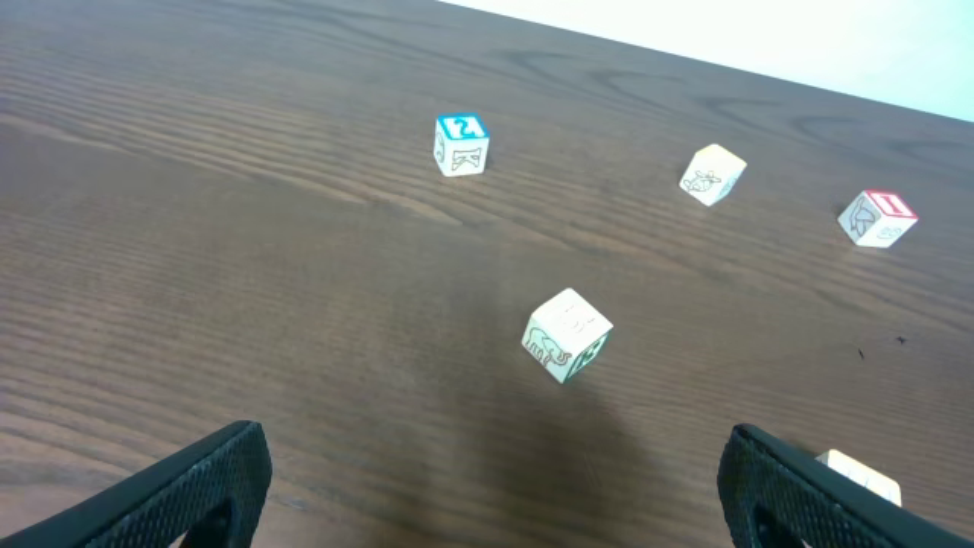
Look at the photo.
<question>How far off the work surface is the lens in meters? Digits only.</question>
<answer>0.217</answer>
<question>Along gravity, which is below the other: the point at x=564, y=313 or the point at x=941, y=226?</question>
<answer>point at x=941, y=226</answer>
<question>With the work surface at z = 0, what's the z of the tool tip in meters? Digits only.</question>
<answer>0.124</answer>
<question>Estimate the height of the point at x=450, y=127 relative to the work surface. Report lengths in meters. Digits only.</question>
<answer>0.032</answer>
